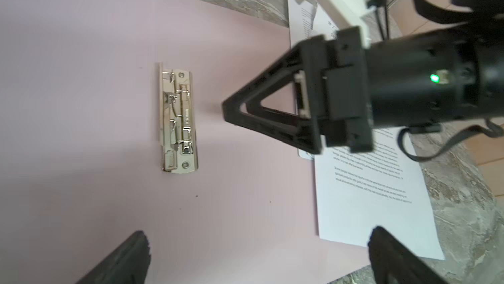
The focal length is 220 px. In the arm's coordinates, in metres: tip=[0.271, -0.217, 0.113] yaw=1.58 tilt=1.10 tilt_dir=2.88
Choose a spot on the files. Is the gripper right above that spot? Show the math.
Files: pixel (370, 201)
Going straight down, the gripper lands at: (193, 254)
Offset right in the image ≈ 0.218 m
Offset up in the image ≈ 0.055 m
Image right, in the arm's axes = (cos(yaw), sin(yaw)) = (cos(1.58), sin(1.58)) = (-0.009, 1.000)
Image up, in the arm's axes = (-sin(yaw), cos(yaw)) = (-1.000, -0.009)
Move = offset right · image right + offset up · image up = 0.218 · (-0.009, 1.000) + 0.055 · (-1.000, -0.009) = (-0.057, 0.218) m
Goal = tip + move = (0.271, -0.217) + (-0.057, 0.218) = (0.214, 0.001) m
Length of the move = √((-0.057)² + 0.218²) = 0.225 m
Lined up (within 0.02 m)? 0.225 ≥ 0.02, so no
